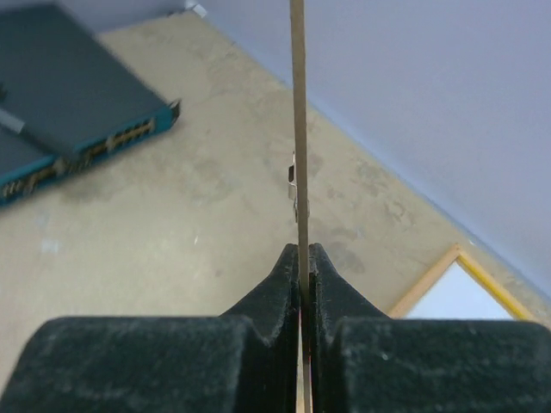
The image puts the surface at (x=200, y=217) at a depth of 504 mm.
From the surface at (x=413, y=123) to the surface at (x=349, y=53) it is 153 mm.
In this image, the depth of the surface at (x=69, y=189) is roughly 493 mm.
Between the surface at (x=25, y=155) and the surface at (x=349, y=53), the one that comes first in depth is the surface at (x=25, y=155).
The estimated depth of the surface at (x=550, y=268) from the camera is 526 mm.
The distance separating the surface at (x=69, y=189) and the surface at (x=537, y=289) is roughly 684 mm.
